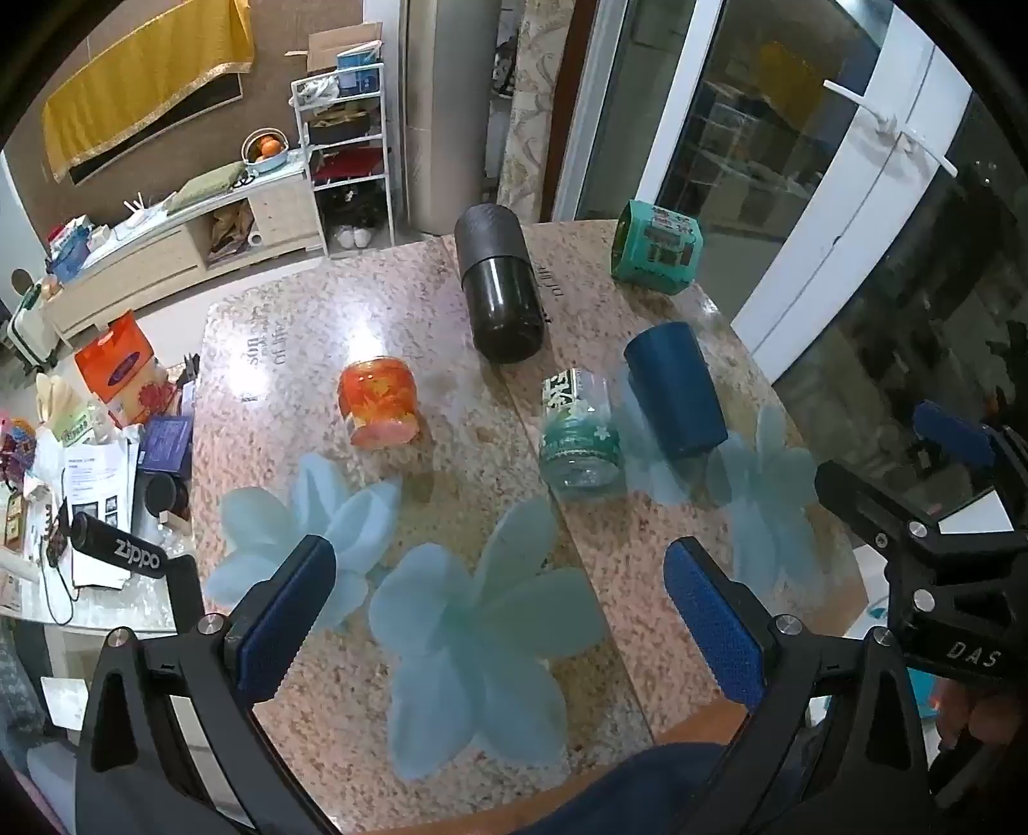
Query: camera frame is x right, y down, z forward. where is the orange jar, in cm?
Result: (-9.7, -2.8, 28.6)
Query: Give me the signed offset of the black cylinder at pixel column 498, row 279 from the camera along each of the axes x right, y down, z forward, in cm.
Result: (-0.7, -13.6, 34.6)
